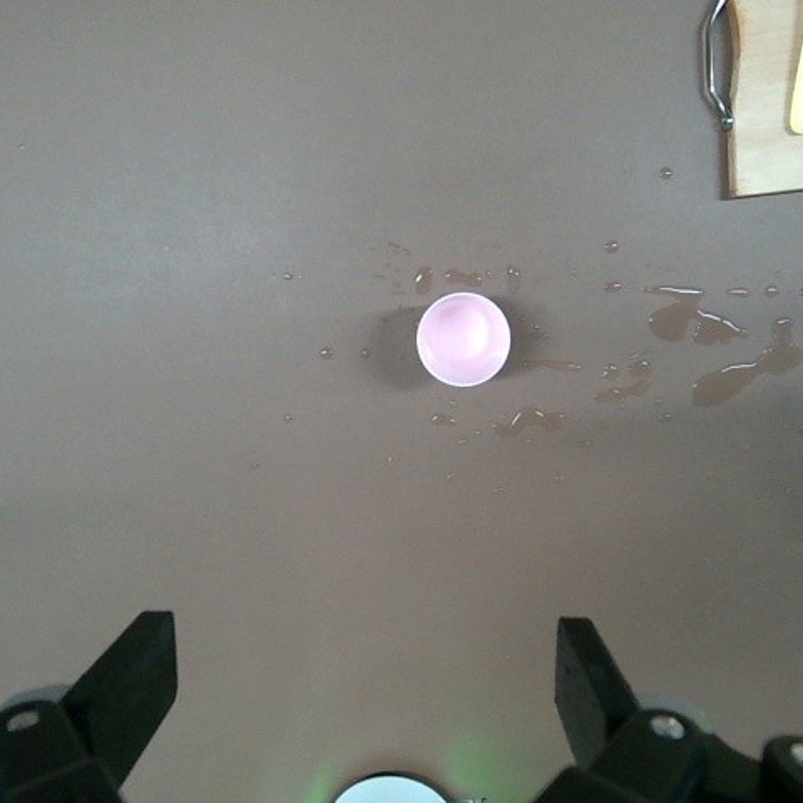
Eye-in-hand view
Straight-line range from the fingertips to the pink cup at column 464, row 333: 43.6 centimeters.
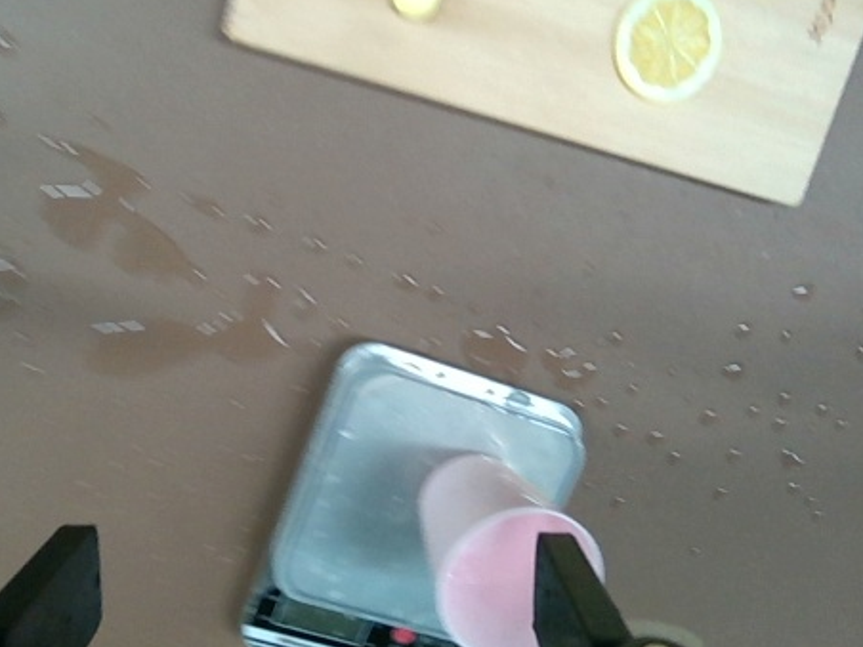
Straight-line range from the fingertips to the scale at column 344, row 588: 27.0 centimeters.
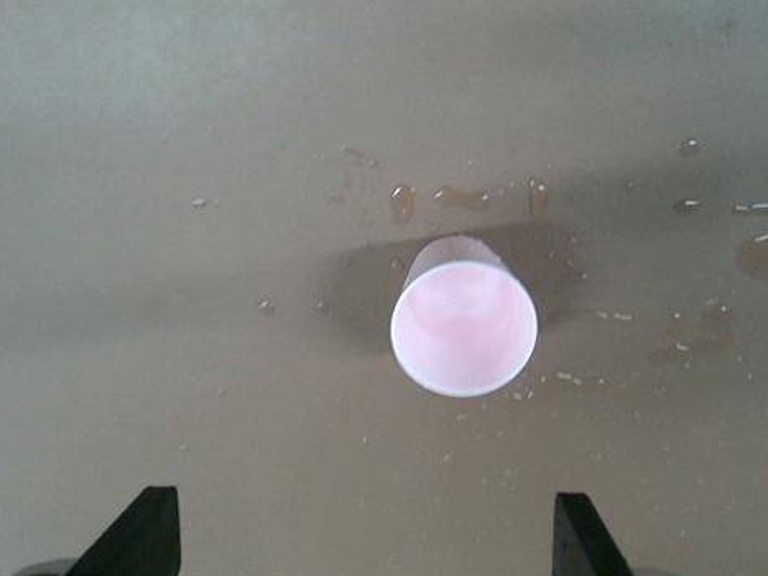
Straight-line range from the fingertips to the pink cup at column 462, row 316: 25.3 centimeters.
